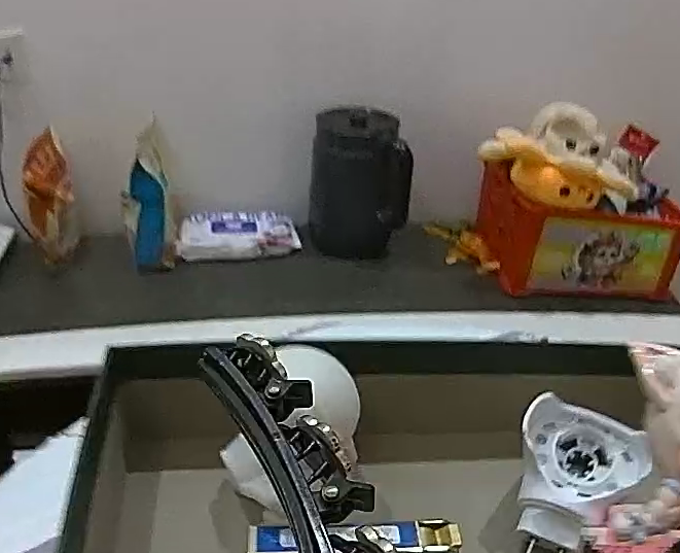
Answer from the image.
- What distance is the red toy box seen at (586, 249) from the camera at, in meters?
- around 0.974 m
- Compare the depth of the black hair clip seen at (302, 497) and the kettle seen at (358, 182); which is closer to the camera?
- the black hair clip
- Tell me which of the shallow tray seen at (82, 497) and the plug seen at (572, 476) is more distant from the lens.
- the plug
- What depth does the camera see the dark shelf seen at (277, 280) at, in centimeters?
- around 98.5 cm
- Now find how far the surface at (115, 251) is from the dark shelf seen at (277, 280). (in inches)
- around 11.5 in
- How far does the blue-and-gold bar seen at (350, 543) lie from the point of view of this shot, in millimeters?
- around 120 mm
